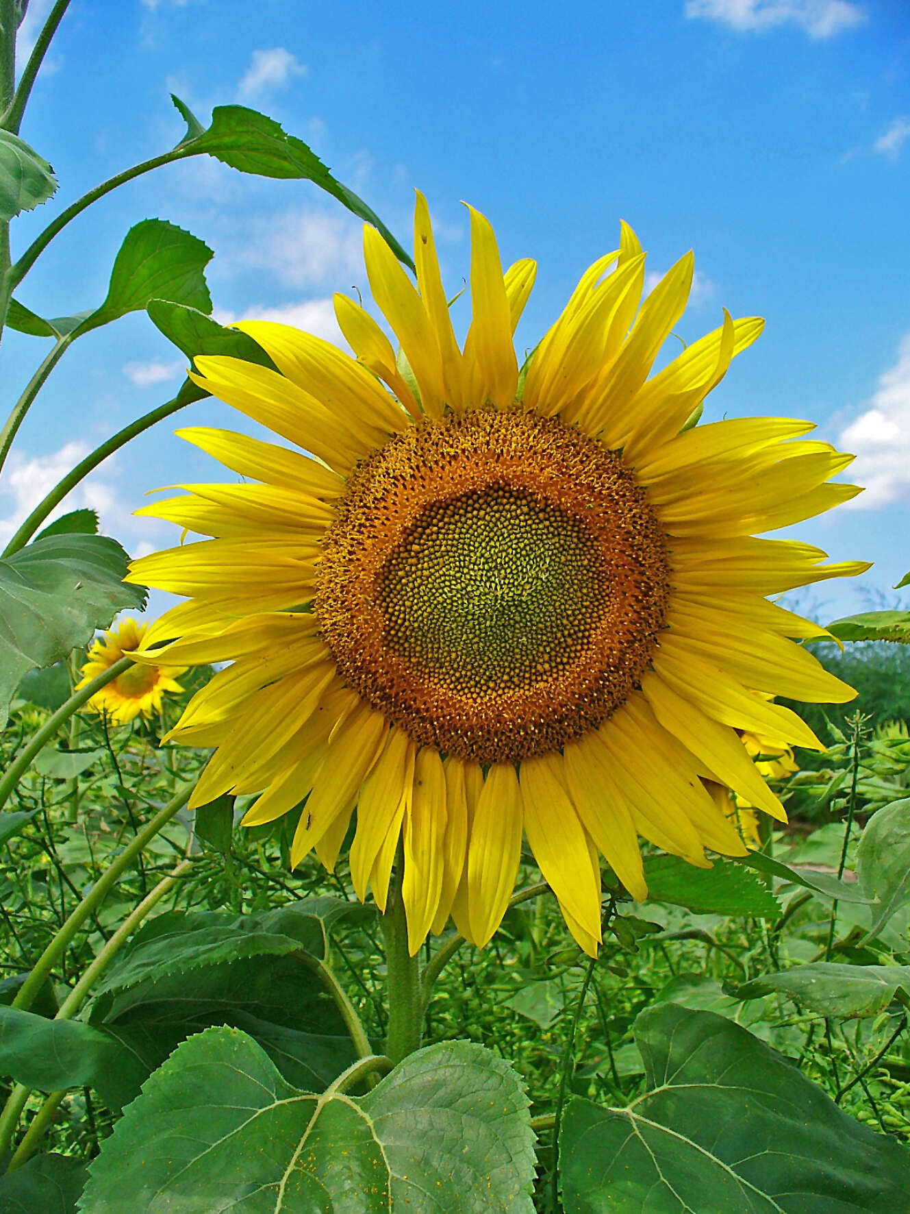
Side to side, the width of the brown seed disc seen at (x=493, y=583) is about 12.3 centimeters.
As far as I can tell, the large heart-shaped leaf seen at (x=272, y=158) is 60.5 centimeters from the camera.
The brown seed disc seen at (x=493, y=583) is at a depth of 55.2 centimeters.
